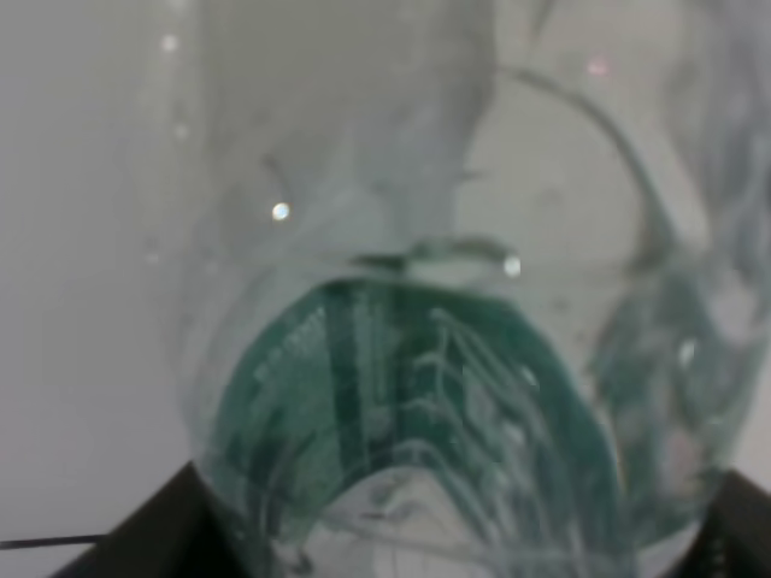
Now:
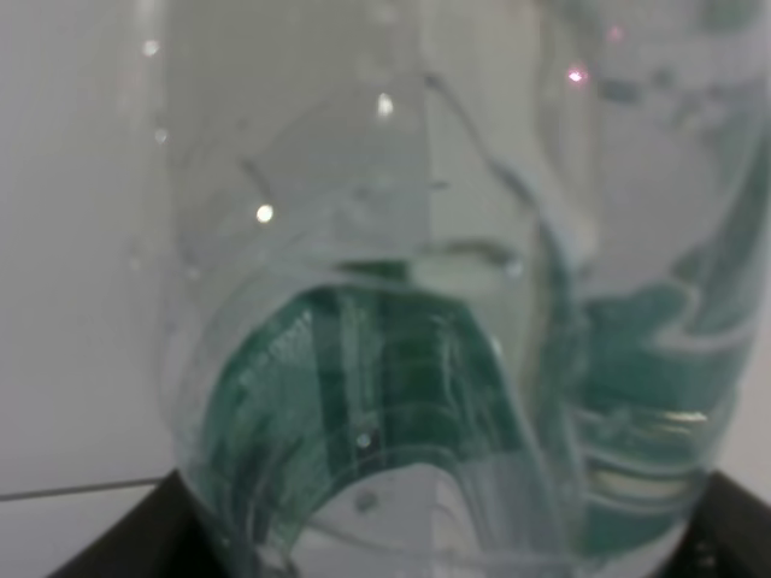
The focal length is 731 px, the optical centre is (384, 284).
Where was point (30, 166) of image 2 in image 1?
out of view
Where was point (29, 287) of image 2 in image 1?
out of view
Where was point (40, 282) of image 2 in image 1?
out of view
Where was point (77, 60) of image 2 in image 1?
out of view
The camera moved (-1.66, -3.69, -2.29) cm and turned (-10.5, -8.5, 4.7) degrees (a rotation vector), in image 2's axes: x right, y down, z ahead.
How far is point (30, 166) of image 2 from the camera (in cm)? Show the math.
Match in image 1: out of view, so can't triangulate
Depth ≈ 22.4 cm
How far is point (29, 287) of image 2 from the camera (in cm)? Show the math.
Match in image 1: out of view, so can't triangulate
Depth ≈ 23.8 cm
